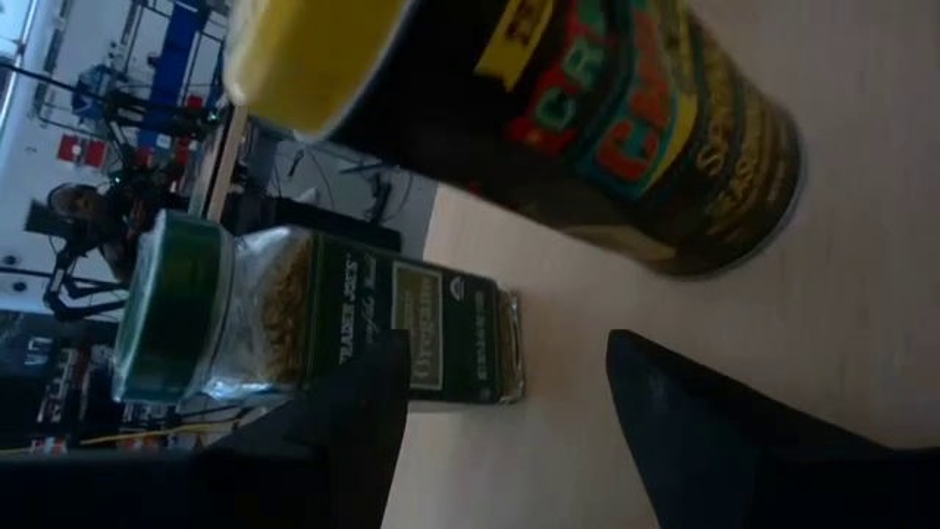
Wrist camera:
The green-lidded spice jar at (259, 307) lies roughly 58 millimetres from the fingertips.
